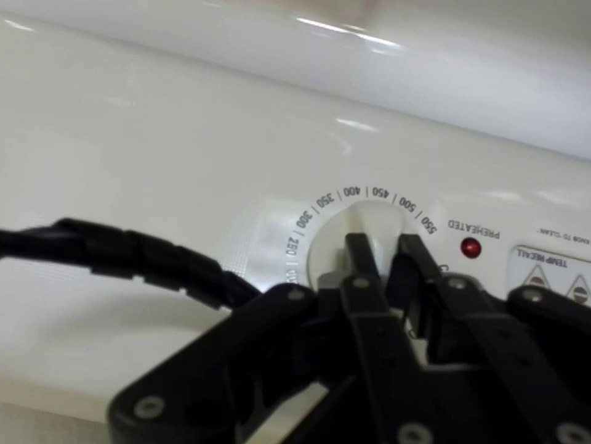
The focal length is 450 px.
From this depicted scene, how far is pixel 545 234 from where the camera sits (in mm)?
202

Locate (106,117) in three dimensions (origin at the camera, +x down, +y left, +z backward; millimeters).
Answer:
(-45, 82, -198)

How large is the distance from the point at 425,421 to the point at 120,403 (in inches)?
2.15

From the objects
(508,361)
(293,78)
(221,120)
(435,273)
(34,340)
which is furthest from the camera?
(293,78)

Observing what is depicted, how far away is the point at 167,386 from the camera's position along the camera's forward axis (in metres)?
0.09

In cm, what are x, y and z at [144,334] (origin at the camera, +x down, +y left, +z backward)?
(4.3, 5.7, -17.2)

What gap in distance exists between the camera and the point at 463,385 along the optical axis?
92 millimetres

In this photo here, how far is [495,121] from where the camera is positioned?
1.045ft

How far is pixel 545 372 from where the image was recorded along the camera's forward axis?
8.6 cm

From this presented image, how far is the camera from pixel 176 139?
19.8 centimetres

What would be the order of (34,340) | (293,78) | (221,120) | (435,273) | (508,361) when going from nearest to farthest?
(508,361) → (435,273) → (34,340) → (221,120) → (293,78)

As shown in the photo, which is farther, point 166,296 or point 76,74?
point 76,74

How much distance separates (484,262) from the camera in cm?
19.5

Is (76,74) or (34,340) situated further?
(76,74)

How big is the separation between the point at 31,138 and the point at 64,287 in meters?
0.07

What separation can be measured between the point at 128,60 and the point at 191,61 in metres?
0.03

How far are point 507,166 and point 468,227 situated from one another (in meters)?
0.04

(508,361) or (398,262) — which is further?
(398,262)

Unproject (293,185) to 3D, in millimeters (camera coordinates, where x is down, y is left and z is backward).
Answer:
(-16, 1, -195)

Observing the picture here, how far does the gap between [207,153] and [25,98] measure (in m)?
0.08

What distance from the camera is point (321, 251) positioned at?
7.26 inches

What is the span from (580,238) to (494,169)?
1.93 inches

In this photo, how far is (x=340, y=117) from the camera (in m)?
0.21
